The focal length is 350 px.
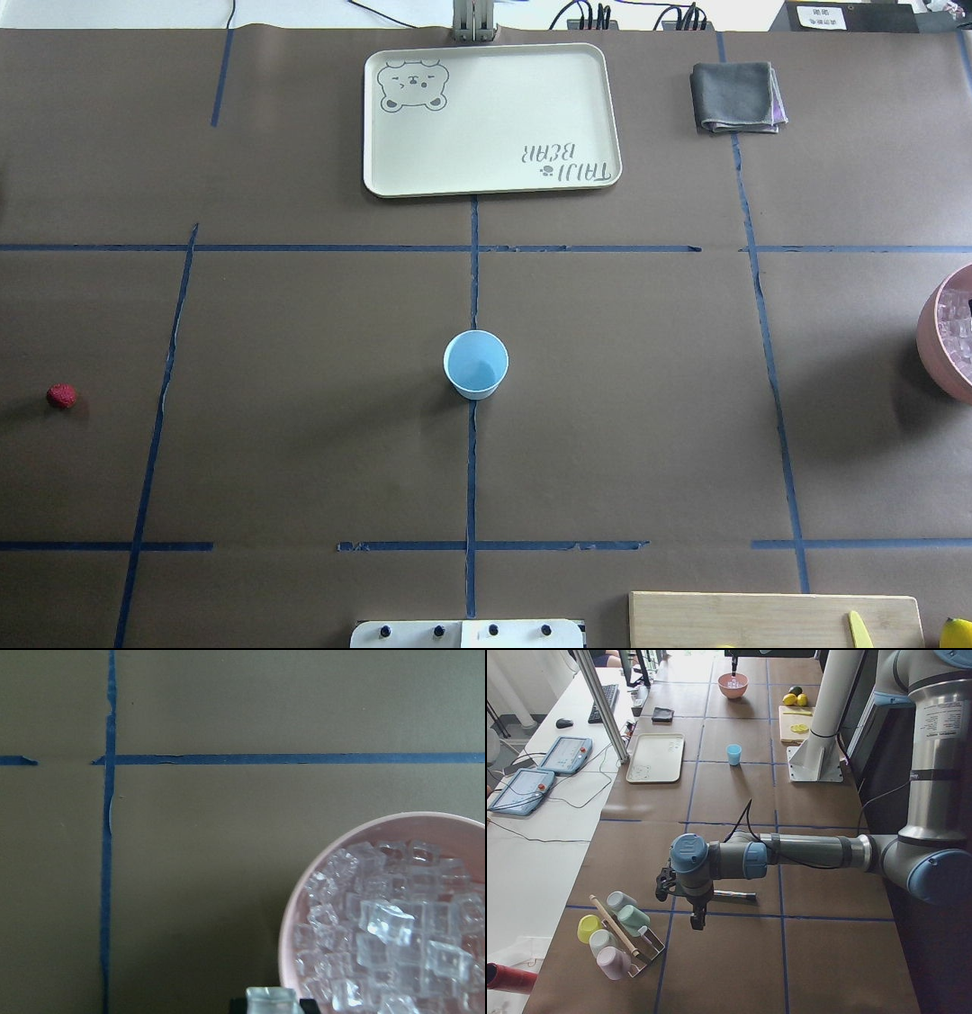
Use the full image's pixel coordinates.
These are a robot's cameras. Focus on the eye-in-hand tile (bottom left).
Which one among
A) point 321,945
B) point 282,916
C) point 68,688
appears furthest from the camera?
point 68,688

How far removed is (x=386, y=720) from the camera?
13.60 inches

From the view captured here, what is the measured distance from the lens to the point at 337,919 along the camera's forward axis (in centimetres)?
28.7

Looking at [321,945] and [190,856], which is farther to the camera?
[190,856]

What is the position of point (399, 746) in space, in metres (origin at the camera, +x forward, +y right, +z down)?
(0.343, 0.152, -0.082)

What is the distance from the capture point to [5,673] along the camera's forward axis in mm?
363

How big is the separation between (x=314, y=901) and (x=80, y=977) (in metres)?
0.24

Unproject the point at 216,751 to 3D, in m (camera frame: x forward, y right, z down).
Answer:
(0.350, -0.027, -0.079)

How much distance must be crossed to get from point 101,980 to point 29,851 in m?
0.15

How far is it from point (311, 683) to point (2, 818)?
339 millimetres

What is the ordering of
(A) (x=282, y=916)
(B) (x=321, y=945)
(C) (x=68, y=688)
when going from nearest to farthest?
1. (B) (x=321, y=945)
2. (A) (x=282, y=916)
3. (C) (x=68, y=688)

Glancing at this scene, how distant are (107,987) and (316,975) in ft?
0.66

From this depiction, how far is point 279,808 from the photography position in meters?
0.34

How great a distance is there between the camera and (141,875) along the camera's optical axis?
0.34 m

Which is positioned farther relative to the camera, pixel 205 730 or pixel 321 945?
pixel 205 730

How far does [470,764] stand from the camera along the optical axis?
0.34 meters

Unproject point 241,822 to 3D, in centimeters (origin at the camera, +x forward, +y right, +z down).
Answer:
(34.4, -0.2, -0.8)

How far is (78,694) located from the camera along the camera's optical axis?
35.8 centimetres

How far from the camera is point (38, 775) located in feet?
1.16

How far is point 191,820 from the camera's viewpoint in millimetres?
346

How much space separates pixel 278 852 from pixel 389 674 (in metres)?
0.21

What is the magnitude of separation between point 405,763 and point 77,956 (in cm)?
37.2
